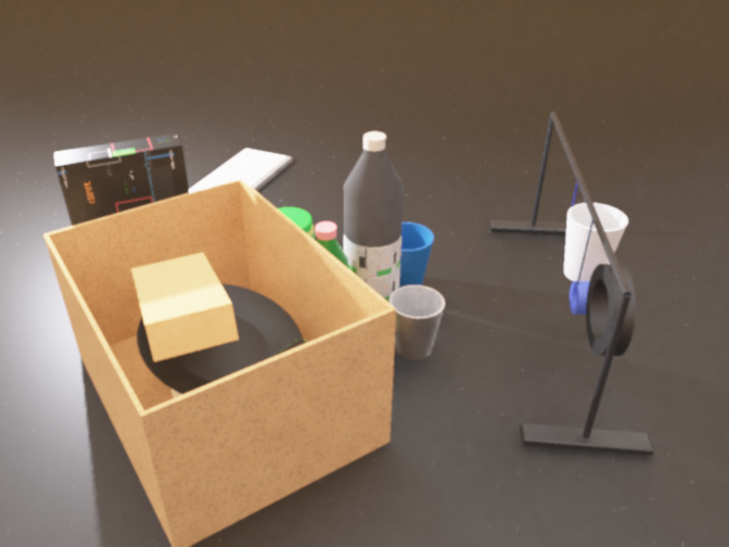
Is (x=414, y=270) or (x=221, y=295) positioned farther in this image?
(x=414, y=270)

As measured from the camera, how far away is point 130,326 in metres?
1.03

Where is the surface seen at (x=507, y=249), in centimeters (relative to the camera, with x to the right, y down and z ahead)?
(26.7, -4.6, 127.8)

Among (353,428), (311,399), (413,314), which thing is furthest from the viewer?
(413,314)

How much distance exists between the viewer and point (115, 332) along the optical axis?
3.356 feet

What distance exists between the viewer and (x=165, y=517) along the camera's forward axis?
0.71 meters

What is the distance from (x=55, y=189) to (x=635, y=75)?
5.580 ft

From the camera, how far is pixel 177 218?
3.253ft

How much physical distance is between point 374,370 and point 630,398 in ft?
1.31

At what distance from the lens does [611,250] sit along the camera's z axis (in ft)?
2.71

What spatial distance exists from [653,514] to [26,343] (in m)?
0.92

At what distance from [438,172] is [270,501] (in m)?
0.95

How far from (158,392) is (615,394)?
2.128 feet

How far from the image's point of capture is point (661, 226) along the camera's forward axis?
4.438ft

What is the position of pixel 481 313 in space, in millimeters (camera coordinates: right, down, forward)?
(191, 65, 1115)

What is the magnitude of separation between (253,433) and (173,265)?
0.29m

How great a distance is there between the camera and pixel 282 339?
3.064 feet

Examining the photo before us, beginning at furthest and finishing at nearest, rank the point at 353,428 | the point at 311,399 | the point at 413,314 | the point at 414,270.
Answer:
the point at 414,270
the point at 413,314
the point at 353,428
the point at 311,399

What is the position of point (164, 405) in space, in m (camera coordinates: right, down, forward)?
(-0.192, 0.127, 0.630)

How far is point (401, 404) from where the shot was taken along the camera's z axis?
0.94m

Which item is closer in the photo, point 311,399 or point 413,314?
point 311,399

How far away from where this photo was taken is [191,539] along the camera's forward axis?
0.75 meters
